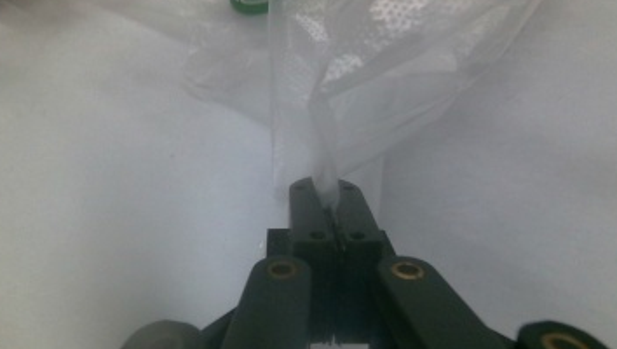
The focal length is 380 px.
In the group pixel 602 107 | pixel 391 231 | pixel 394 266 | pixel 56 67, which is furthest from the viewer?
pixel 56 67

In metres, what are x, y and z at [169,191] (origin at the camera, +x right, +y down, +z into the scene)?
(-0.063, 0.008, 0.169)

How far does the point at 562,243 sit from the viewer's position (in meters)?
0.142

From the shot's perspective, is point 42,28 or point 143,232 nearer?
point 143,232

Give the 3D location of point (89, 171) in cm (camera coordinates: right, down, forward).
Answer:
(-10.8, -0.1, 18.0)

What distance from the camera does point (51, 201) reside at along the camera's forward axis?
174 millimetres

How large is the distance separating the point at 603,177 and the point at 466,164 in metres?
0.050

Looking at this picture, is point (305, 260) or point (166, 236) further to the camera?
point (166, 236)

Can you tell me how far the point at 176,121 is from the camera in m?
0.190

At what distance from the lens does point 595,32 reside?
0.630 ft

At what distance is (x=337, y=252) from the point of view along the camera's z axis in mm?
80

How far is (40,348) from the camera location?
139mm

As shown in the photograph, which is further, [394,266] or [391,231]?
[391,231]

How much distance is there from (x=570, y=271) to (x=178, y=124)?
0.578ft

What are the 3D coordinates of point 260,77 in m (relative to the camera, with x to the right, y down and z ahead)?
(-0.025, -0.050, 0.197)

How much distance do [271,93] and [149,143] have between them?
6.6 cm

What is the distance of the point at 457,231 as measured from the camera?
0.148 m

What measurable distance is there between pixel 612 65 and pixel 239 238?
0.185m

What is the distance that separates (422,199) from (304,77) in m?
0.075

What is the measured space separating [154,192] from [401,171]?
4.35 inches

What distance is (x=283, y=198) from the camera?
0.160 metres

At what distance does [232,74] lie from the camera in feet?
0.663

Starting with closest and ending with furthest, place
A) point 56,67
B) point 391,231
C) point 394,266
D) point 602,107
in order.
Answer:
1. point 394,266
2. point 391,231
3. point 602,107
4. point 56,67
